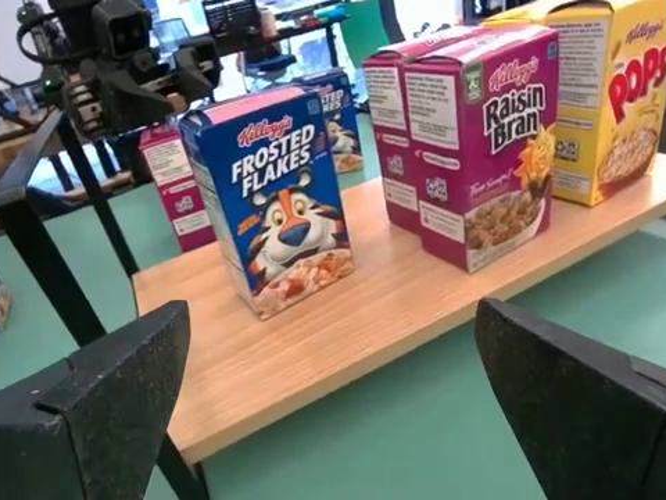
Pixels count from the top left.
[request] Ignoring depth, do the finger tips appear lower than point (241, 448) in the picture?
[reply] No.
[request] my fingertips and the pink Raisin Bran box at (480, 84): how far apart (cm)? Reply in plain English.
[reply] Straight-line range from the fingertips to the pink Raisin Bran box at (480, 84): 16.4 centimetres.
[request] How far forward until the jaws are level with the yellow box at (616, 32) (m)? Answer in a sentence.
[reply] The gripper's remaining advance to be level with the yellow box at (616, 32) is 0.172 metres.
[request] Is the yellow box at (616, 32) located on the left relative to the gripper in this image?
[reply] no
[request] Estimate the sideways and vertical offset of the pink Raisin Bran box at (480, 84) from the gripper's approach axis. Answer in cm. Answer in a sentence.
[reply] Aligning the claw with the pink Raisin Bran box at (480, 84) in the tool frame takes 7.5 centimetres right and 5.5 centimetres up.
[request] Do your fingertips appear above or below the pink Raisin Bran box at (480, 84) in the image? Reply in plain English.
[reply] In the image, the fingertips are below the pink Raisin Bran box at (480, 84).
